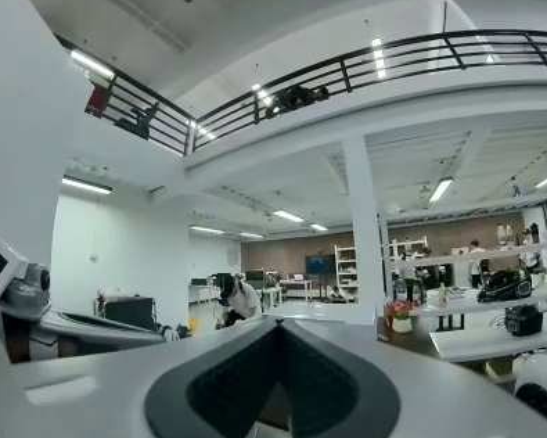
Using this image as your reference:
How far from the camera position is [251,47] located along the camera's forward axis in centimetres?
289.5

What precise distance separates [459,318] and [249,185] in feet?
14.739

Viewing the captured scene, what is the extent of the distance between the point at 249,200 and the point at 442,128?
347.0 centimetres

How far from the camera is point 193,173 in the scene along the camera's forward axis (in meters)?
2.849

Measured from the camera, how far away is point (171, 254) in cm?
384.6

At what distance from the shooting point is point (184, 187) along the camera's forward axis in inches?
118.18

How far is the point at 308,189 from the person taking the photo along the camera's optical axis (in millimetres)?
3805

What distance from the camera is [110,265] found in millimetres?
2803

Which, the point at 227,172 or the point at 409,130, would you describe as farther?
the point at 227,172

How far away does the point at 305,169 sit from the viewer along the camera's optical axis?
3.028 metres

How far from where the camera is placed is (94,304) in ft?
8.108

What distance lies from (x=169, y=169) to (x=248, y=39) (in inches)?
99.07

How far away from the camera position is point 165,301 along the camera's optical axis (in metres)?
3.540

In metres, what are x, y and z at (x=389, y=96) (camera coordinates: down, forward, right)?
(-1.088, 1.543, 1.010)

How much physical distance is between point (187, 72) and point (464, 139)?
15.542ft

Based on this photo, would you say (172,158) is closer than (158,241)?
Yes

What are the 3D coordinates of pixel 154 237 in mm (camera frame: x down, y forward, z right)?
(337, 3600, -2211)

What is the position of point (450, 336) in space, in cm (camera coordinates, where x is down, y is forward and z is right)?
(114.7, 149.2, 173.4)

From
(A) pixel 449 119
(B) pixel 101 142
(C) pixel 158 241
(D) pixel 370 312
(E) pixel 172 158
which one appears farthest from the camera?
(C) pixel 158 241

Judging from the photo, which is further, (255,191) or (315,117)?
(255,191)

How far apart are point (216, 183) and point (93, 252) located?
2.201 meters

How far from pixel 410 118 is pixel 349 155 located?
2.113 ft

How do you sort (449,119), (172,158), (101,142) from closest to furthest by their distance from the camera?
(449,119), (101,142), (172,158)
